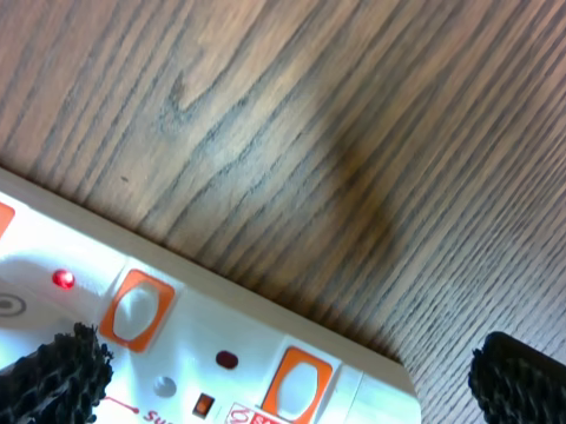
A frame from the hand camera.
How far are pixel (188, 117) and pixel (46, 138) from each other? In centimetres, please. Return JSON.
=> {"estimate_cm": 5.1}
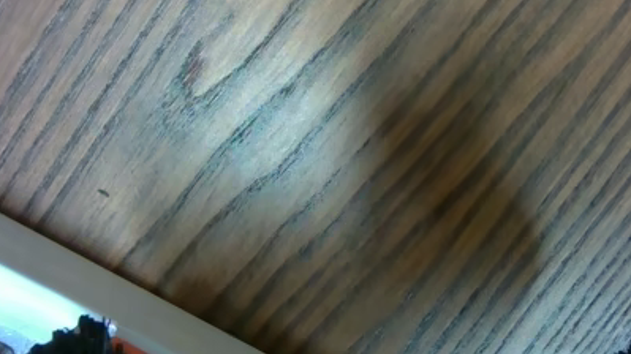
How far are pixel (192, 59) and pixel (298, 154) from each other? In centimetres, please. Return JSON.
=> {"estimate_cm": 3.2}
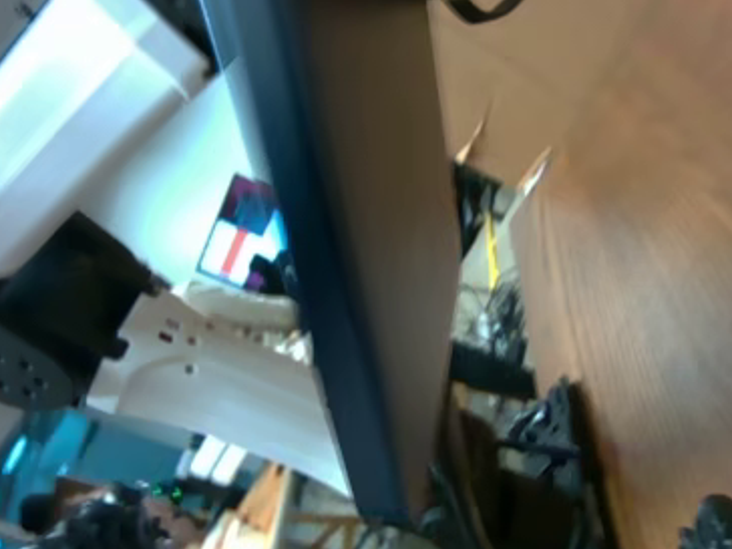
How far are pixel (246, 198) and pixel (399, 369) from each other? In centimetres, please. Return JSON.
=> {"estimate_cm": 266.2}
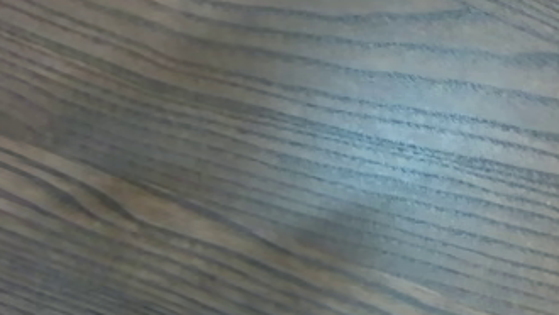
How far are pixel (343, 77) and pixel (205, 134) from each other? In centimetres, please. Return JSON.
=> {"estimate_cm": 6.0}
